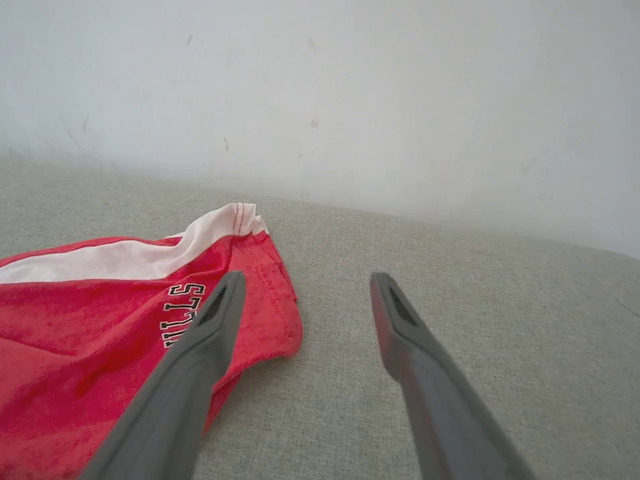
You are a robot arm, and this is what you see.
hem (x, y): (277, 293)
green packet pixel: can't see any green packet
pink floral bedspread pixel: not in this picture
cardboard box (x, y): no cardboard box visible
